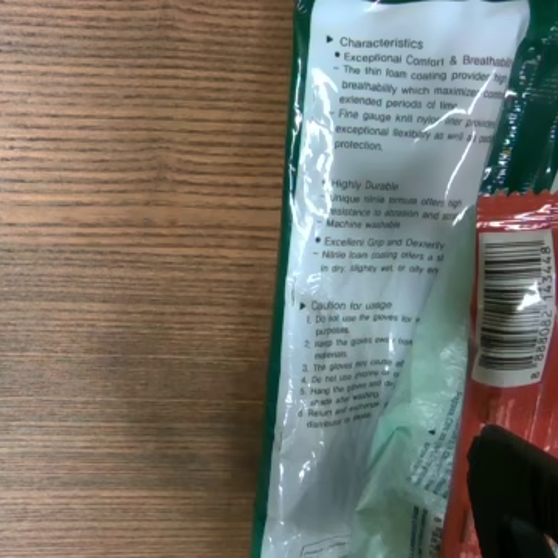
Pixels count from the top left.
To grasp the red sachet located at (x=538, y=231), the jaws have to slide right.
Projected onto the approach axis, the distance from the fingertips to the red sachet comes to 0.8 inches.
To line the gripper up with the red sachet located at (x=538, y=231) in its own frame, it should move 2.6 inches to the right and 1.5 inches up.
